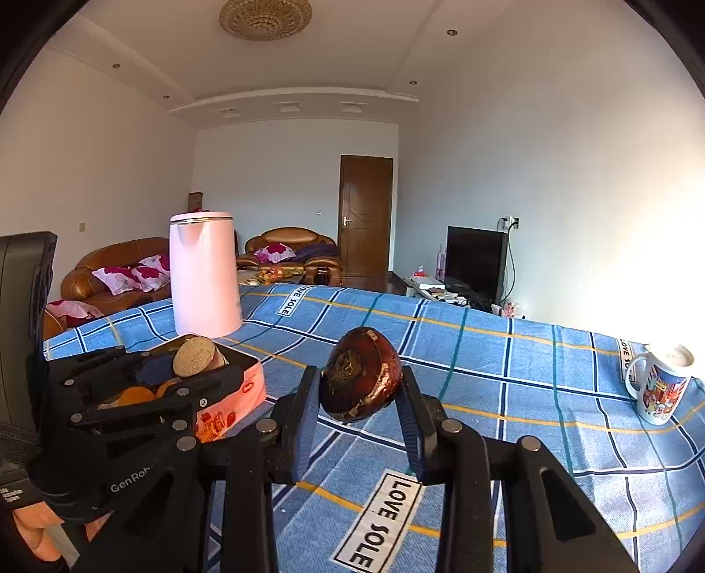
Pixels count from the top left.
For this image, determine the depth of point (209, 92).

248.8 cm

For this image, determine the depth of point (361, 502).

16.2 cm

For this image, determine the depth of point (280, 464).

6.2 cm

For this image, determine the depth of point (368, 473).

19.3 cm

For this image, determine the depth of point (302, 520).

14.1 cm

